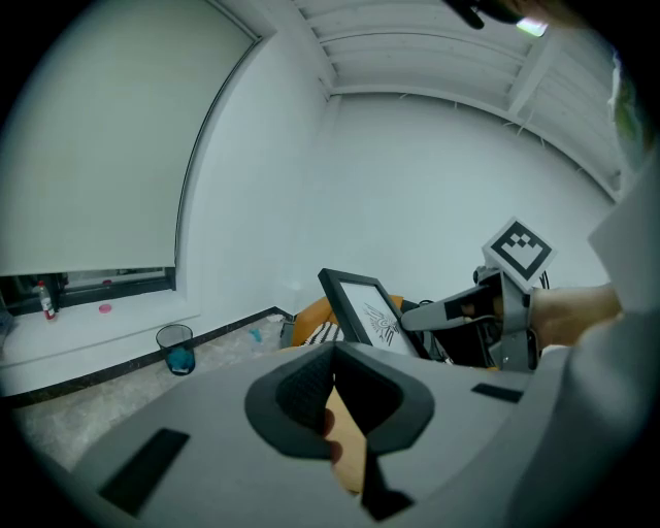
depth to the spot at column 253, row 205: 111.5 centimetres.
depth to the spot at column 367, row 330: 14.5 centimetres.
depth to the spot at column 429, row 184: 116.4 centimetres.
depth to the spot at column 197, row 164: 68.1 centimetres.
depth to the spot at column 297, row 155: 134.8 centimetres.
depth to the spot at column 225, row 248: 100.5 centimetres.
